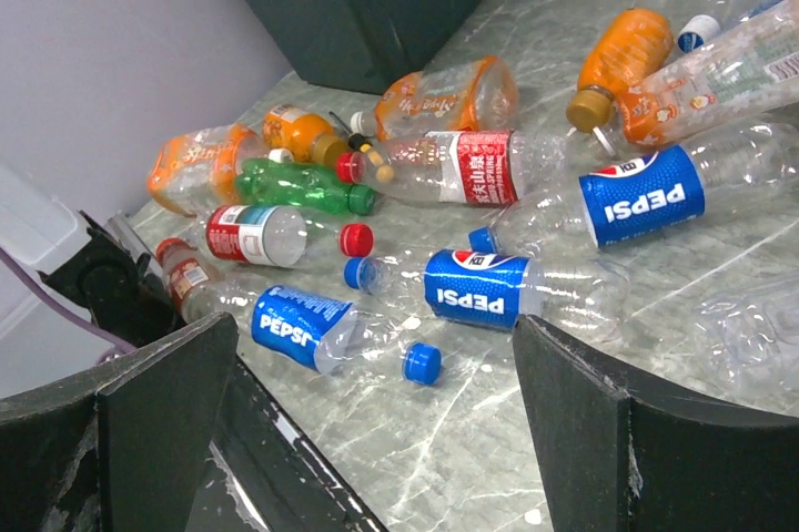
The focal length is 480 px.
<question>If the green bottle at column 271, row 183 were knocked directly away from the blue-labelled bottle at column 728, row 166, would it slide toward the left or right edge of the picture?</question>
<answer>left</answer>
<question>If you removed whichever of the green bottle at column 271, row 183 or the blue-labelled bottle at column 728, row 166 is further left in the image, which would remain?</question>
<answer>the blue-labelled bottle</answer>
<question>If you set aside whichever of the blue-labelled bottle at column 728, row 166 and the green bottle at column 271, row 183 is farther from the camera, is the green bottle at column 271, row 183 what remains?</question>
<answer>no</answer>
